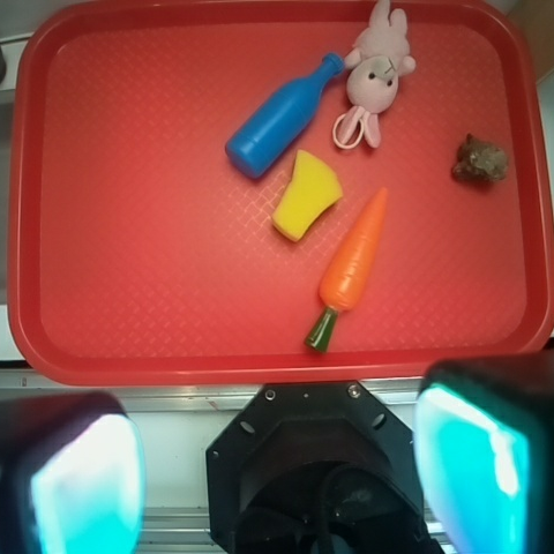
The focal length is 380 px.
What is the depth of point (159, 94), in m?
0.291
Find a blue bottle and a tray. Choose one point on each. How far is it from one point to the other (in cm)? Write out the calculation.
Blue bottle: at (277, 119), depth ≈ 26.7 cm
Tray: at (140, 290), depth ≈ 28.4 cm
Difference across the image ≈ 15.9 cm
Depth difference = 28.4 − 26.7 = 1.7 cm
Straight-line distance = √(difference across the image² + depth difference²) = √(15.9² + 1.7²) = 16.0 cm
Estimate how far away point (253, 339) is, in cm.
28.3
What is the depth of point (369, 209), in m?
0.283
